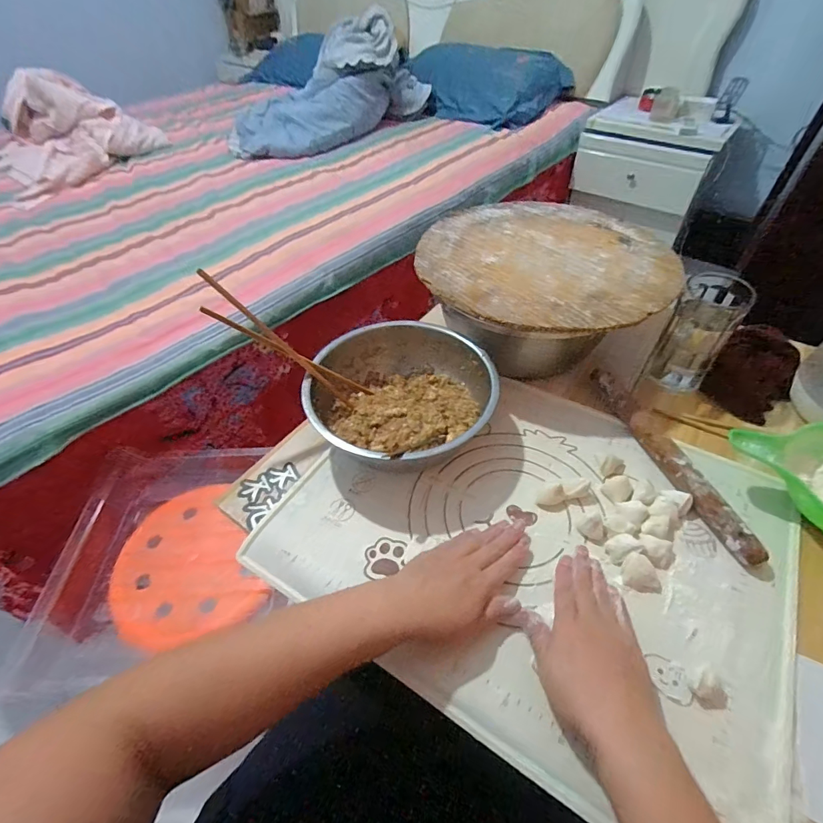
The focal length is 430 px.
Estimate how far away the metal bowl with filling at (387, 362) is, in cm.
54.7
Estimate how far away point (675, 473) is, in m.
0.491
